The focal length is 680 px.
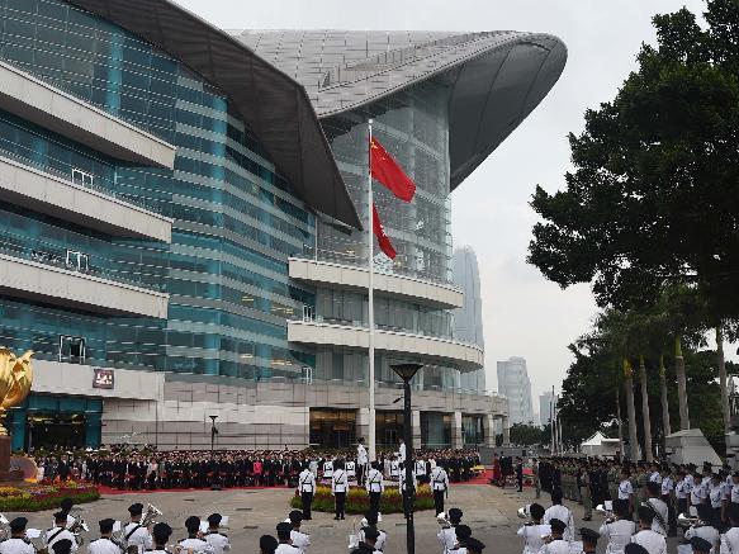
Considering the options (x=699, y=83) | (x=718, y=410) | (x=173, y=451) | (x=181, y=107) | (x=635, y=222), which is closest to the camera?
(x=699, y=83)

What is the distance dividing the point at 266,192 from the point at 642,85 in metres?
50.1

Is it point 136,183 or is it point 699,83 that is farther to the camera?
point 136,183

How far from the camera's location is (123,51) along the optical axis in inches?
2186

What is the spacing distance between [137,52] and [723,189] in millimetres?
50836

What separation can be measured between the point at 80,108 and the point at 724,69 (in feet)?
144

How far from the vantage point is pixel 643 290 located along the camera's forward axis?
69.0 feet

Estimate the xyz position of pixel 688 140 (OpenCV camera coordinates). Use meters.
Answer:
(7.80, -3.33, 17.00)

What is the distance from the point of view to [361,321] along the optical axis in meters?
68.9

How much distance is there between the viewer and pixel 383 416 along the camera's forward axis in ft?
216

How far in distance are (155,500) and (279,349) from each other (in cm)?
3350

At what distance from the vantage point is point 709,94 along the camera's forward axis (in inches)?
647

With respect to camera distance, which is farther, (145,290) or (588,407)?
(588,407)

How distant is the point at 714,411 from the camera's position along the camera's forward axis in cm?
6821

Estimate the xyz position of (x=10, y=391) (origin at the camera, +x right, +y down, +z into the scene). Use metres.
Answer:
(-15.27, 4.86, 28.57)

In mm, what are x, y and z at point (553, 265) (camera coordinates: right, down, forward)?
(5534, -329, 20718)

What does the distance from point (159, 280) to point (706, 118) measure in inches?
1756

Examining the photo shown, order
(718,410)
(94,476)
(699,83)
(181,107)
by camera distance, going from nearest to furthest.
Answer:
(699,83), (94,476), (181,107), (718,410)

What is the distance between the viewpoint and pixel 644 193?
18.7m

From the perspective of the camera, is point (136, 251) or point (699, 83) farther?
point (136, 251)

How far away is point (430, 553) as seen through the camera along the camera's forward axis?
17.5 metres

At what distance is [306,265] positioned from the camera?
6602 centimetres

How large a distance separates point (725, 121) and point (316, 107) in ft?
190
